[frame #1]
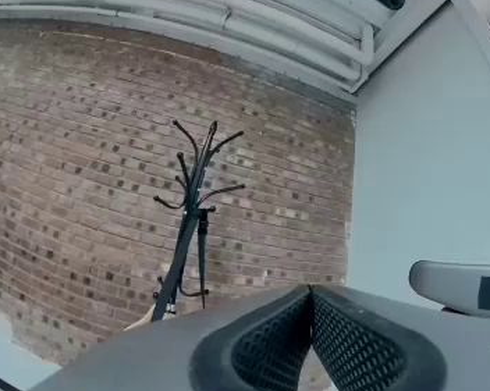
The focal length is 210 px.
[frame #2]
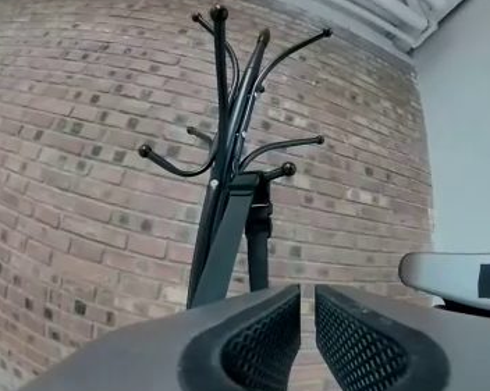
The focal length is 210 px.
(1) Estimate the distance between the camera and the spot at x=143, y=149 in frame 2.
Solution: About 330 mm from the camera.
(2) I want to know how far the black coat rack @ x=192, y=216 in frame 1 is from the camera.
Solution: I'd estimate 799 mm.
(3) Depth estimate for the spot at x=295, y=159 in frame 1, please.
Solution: About 1289 mm.
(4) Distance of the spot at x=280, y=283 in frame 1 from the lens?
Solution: The depth is 1111 mm.
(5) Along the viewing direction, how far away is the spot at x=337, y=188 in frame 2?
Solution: About 697 mm.
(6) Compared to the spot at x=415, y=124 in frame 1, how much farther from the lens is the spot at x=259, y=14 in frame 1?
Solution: Around 136 mm, I think.
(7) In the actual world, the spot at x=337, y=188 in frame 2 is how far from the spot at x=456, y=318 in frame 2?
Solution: That's roughly 702 mm.
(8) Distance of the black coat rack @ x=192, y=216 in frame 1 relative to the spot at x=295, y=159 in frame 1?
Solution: Looks like 770 mm.
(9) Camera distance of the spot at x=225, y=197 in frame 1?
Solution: Roughly 1169 mm from the viewpoint.
